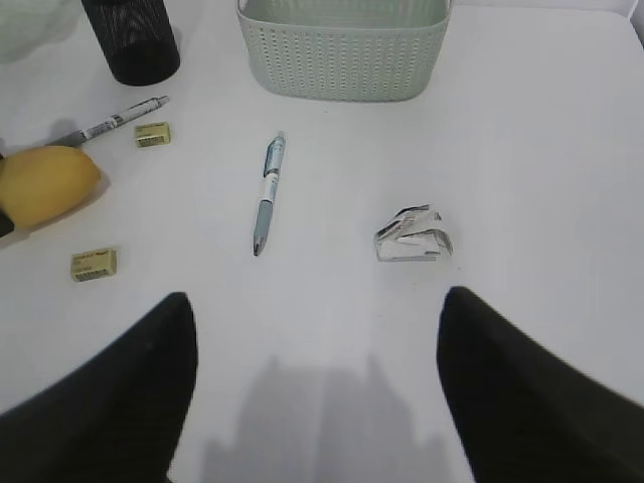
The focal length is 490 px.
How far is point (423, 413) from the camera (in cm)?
32.2
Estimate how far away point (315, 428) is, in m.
0.32
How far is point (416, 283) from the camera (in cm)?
38.1
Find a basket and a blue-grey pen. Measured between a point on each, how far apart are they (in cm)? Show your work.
Basket: pixel (367, 50), depth ≈ 46.1 cm
Blue-grey pen: pixel (276, 148), depth ≈ 46.5 cm
Difference across the image ≈ 12.4 cm
Depth difference = 46.5 − 46.1 = 0.4 cm
Distance = √(difference across the image² + depth difference²) = √(12.4² + 0.4²) = 12.4 cm
